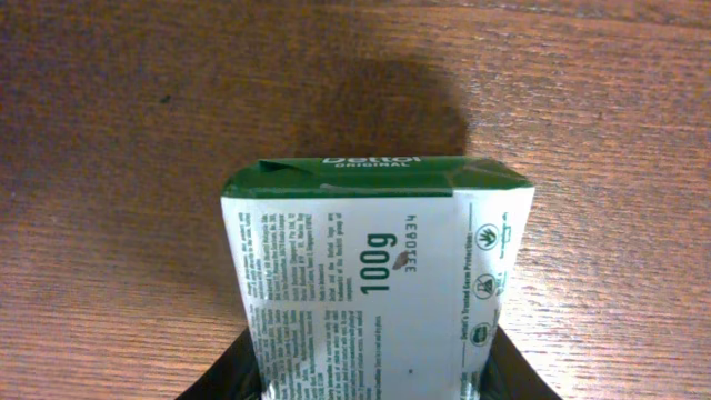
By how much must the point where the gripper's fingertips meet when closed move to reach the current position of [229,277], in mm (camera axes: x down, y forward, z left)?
(-13, 4, 34)

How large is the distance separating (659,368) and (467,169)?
10.0 centimetres

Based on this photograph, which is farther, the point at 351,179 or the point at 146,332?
the point at 146,332

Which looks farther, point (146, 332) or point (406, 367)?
point (146, 332)

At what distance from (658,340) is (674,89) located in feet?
0.234

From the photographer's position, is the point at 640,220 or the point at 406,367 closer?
the point at 406,367

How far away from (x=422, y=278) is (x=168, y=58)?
0.075 m

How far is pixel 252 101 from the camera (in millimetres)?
86

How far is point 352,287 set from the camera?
0.063 metres

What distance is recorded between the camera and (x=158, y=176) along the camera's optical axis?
0.091 meters

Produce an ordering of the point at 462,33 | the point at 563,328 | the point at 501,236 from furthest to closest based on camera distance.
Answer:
the point at 563,328
the point at 462,33
the point at 501,236

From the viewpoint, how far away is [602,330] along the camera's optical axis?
0.340ft

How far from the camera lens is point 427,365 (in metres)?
0.068

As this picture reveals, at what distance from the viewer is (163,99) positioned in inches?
3.39

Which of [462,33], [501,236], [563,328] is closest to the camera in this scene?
[501,236]

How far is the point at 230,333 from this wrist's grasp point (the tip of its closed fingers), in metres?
0.036

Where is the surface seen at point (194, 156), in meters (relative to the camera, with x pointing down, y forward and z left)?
(-0.011, 0.090, 0.039)

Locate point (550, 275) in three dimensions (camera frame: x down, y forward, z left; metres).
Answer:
(0.021, 0.099, -0.055)

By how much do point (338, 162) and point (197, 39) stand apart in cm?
4.6

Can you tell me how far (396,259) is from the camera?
6.1 cm

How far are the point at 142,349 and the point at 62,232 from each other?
0.040 meters

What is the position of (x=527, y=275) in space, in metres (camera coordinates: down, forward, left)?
(0.021, 0.099, -0.048)

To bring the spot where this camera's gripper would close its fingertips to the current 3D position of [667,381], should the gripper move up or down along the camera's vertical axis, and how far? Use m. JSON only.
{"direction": "down", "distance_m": 0.020}

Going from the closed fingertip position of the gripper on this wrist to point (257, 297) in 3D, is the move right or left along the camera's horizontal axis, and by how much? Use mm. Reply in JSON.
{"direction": "left", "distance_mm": 17}

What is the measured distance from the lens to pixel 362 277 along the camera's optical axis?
0.062m

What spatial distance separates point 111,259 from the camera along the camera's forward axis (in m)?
0.097

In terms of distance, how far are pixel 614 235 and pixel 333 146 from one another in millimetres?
79
